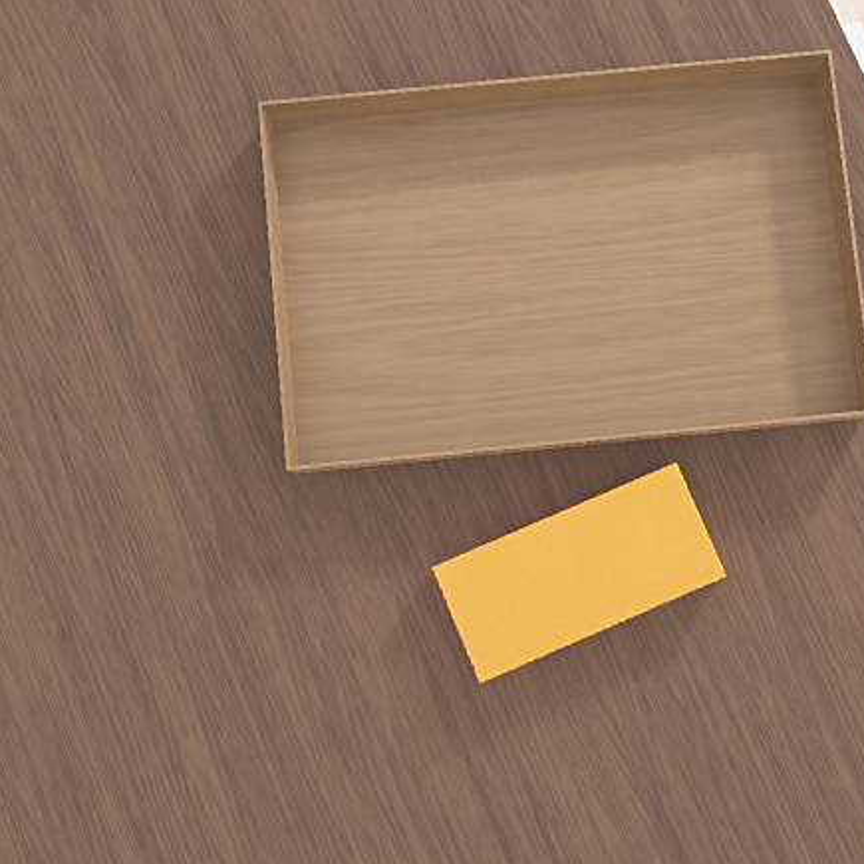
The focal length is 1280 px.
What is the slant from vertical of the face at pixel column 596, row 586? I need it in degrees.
Approx. 90°

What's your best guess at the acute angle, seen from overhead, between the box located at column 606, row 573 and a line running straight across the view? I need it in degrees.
Approx. 23°

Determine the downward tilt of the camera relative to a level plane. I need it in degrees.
Approx. 84°

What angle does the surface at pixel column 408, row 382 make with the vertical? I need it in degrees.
Approx. 90°

